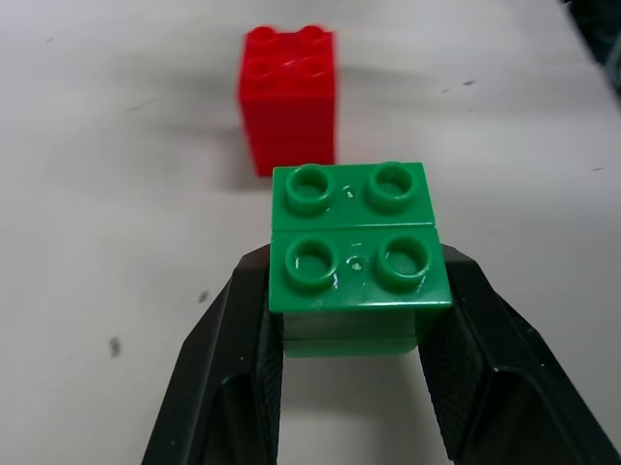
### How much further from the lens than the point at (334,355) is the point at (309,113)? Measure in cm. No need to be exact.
3 centimetres

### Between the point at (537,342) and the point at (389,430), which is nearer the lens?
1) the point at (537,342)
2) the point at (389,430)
1) the point at (537,342)

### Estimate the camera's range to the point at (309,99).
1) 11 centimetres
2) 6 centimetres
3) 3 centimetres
1) 11 centimetres

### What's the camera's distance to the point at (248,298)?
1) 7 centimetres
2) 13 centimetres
1) 7 centimetres

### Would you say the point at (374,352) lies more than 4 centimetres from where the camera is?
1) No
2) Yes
2) Yes

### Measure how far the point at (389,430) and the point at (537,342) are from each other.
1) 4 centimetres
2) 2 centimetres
1) 4 centimetres

